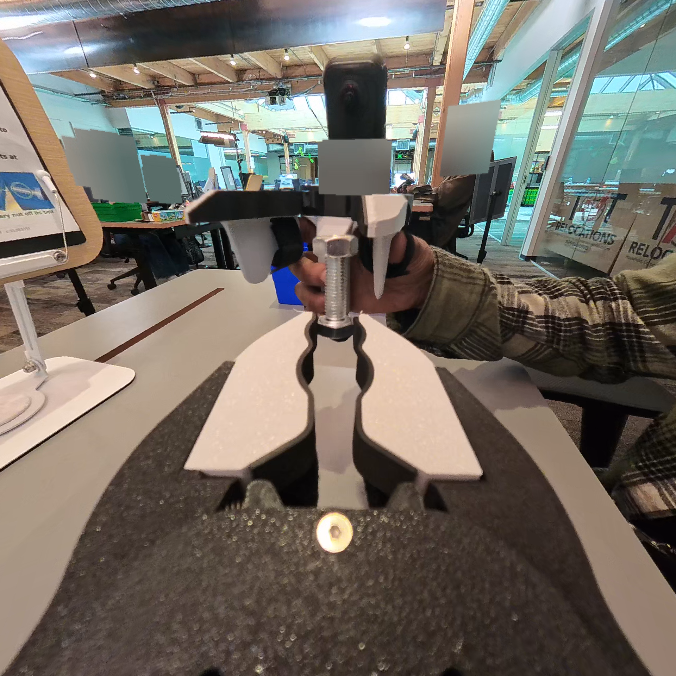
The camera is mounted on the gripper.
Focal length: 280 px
> How far is the point at (574, 160) from where the picture was taken? [centimeters]
317.8
> Can you tell how far the point at (501, 411) is from the camera? [centimeters]
31.4
> Taking depth into account, what's the distance between the point at (565, 209) and the point at (17, 168)? [centimeters]
447.2
> depth from camera for the point at (662, 89)
[centimeters]
232.7
> Has the point at (3, 131) got more than 10cm of space between it and the camera? True or false?
true
> How far does the camera sit from the point at (17, 168)? [centimeters]
28.5
> how far between the point at (501, 411) and the point at (662, 89)
[centimeters]
383.4
